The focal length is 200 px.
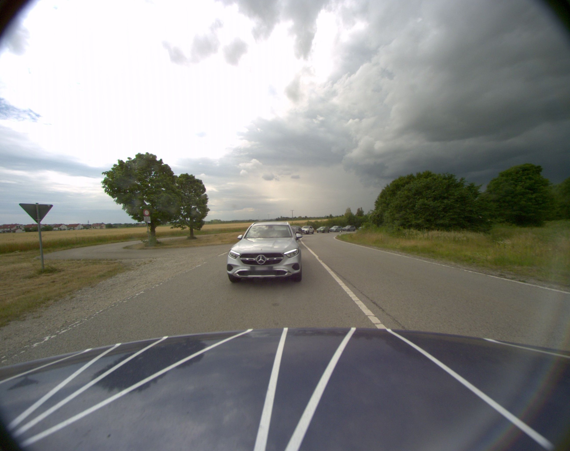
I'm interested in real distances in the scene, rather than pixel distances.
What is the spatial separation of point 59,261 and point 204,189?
1618 centimetres

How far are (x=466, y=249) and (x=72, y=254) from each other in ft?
90.6

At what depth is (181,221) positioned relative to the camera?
22416 millimetres

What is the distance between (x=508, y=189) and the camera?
31599 mm

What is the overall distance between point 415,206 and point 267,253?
830 inches

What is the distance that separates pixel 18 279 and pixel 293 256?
35.9 feet

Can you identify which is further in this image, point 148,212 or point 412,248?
point 148,212

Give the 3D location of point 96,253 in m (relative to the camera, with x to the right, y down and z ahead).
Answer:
(-14.60, 1.97, 15.40)

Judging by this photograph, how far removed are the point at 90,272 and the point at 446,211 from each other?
25.8 meters

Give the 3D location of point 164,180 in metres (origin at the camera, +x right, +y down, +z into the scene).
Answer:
(-11.13, -4.29, 18.36)

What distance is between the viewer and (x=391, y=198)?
97.2 feet

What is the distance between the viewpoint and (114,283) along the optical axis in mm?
6628

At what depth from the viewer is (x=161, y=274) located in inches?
301

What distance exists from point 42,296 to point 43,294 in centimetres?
22

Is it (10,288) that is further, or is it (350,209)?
(350,209)

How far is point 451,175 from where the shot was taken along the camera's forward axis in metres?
19.3

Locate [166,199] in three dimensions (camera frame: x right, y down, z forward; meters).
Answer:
(-10.86, -2.56, 18.16)

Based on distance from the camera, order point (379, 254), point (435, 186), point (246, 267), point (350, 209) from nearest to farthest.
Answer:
point (246, 267), point (379, 254), point (435, 186), point (350, 209)

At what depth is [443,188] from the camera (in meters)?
19.0

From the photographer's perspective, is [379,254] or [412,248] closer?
[379,254]

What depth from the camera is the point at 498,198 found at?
32.8 metres

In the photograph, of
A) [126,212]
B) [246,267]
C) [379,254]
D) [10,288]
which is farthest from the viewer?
[126,212]

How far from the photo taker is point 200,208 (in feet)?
79.2
